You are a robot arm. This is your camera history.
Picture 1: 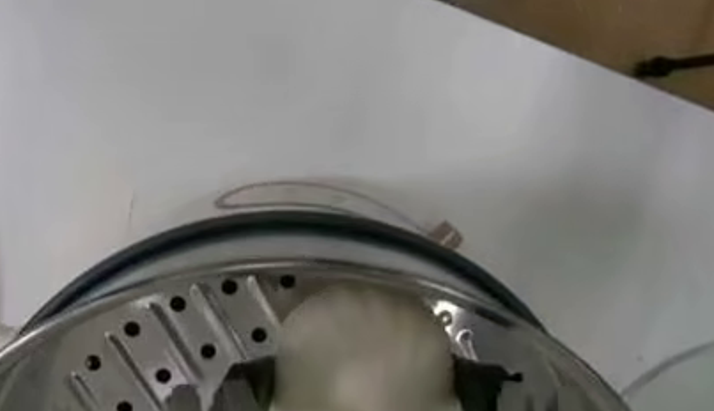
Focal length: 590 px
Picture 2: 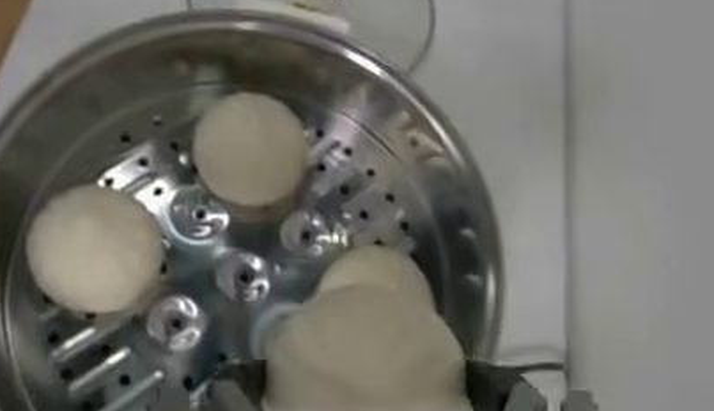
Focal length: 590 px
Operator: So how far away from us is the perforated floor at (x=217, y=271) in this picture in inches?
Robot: 14.8
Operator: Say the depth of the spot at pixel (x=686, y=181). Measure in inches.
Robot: 17.4
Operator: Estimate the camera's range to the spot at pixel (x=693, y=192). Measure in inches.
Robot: 17.0
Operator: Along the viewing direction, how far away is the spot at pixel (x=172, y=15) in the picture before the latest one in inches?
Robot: 14.2
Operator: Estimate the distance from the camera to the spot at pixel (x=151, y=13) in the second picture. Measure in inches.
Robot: 24.6
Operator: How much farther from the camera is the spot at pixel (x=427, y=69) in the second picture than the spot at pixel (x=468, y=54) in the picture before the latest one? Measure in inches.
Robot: 11.7
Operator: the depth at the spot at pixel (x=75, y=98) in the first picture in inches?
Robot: 14.2
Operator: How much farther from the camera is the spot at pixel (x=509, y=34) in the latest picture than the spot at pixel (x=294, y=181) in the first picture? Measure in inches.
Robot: 13.8
